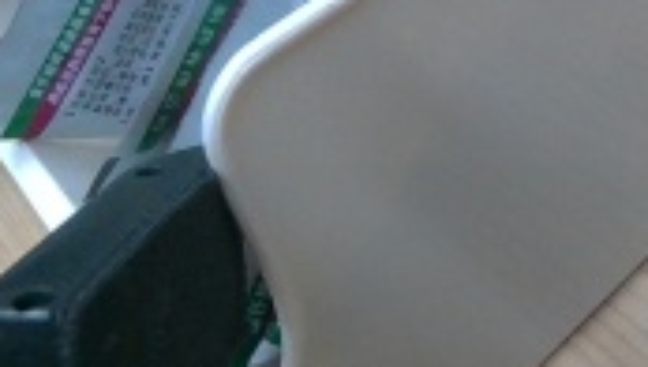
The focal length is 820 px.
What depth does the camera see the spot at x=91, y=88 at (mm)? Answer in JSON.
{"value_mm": 177}
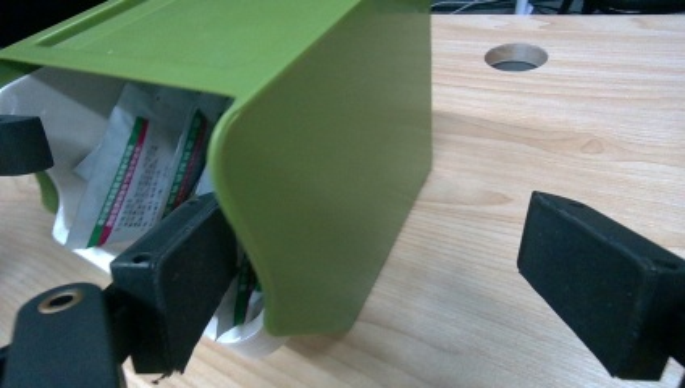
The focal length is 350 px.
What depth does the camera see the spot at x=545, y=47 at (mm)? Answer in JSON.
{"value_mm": 301}
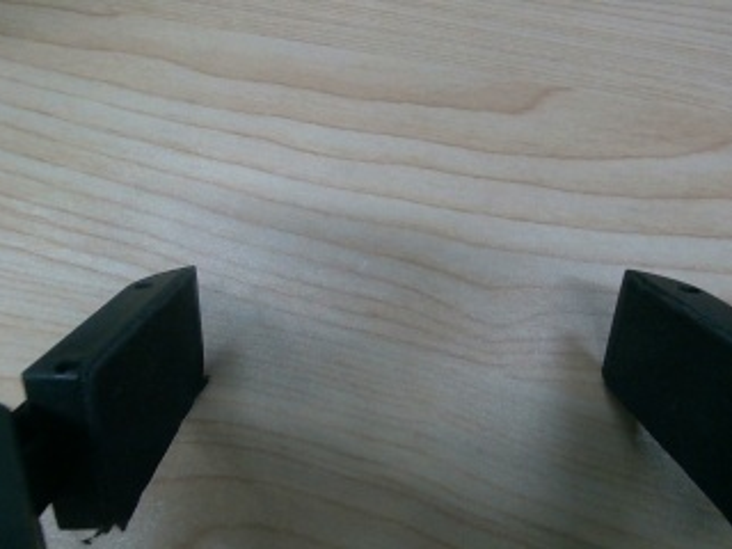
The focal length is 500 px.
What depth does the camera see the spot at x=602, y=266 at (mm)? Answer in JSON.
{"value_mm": 113}
